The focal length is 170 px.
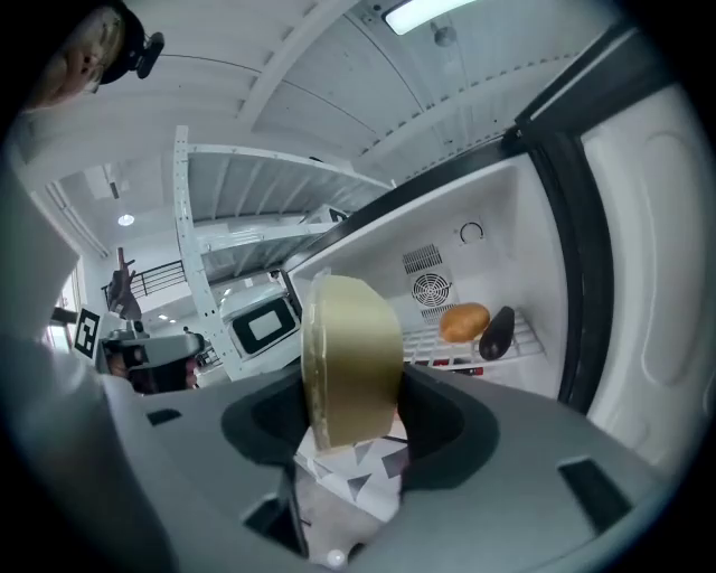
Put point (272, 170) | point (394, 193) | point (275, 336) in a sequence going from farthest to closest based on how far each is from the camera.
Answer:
1. point (272, 170)
2. point (275, 336)
3. point (394, 193)

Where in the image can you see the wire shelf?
(528,343)

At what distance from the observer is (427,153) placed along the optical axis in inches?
110.83

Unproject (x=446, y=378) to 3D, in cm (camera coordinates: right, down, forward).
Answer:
(3.9, 4.2, 6.3)

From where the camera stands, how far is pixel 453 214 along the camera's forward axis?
0.297 m

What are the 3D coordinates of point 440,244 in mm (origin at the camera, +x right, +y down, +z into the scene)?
(179, -85, 340)

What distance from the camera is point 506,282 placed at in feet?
0.914

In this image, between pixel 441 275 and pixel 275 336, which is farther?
pixel 275 336

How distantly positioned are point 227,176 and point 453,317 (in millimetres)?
1037

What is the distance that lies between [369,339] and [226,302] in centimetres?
68.2

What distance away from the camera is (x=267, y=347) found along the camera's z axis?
59.0cm

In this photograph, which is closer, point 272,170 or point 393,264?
point 393,264

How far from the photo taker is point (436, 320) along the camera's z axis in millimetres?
383

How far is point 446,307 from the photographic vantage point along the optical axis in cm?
36.0

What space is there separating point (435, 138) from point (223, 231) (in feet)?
11.435

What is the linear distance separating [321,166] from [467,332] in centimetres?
109.6

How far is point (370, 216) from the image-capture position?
0.639 feet

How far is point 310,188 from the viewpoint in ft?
3.630
